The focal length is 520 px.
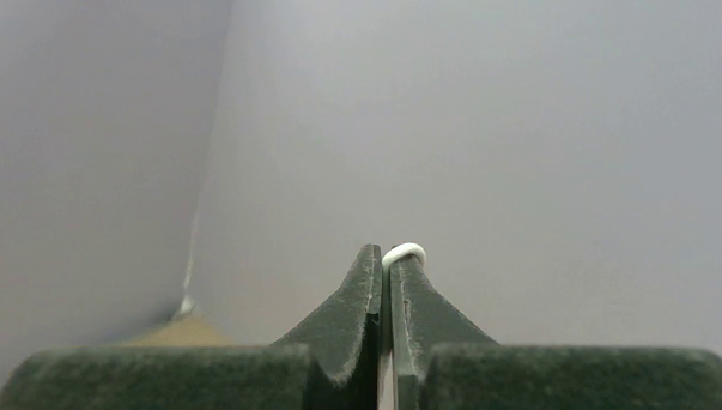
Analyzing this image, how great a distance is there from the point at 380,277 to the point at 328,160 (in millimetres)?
726

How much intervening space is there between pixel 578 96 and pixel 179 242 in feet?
2.60

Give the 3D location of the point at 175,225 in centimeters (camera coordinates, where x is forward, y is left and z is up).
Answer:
(102.5, 35.7, -4.0)

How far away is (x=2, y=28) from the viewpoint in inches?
26.00

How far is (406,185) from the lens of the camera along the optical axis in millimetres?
756

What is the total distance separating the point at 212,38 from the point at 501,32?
516 millimetres

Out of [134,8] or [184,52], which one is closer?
[134,8]

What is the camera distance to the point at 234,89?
931 mm

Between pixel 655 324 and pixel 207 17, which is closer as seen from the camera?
pixel 655 324

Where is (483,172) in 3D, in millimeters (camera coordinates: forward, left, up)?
(682, -162, 44)

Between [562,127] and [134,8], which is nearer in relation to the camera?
[562,127]

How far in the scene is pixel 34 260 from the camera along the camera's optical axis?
824 mm

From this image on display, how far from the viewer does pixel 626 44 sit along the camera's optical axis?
0.56 metres

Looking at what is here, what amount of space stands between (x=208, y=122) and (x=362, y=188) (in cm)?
36.0

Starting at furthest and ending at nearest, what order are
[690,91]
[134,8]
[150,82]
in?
[150,82], [134,8], [690,91]

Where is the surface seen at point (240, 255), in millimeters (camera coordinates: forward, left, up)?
(1001, 228, -96)

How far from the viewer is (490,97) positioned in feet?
2.16

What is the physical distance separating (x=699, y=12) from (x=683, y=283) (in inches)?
11.49

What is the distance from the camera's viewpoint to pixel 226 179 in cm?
98.4

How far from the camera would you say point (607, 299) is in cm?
61.5

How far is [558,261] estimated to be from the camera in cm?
64.3

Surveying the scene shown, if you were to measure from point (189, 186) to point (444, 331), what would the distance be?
99.2cm

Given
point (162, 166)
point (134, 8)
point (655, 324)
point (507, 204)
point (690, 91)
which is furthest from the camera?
point (162, 166)
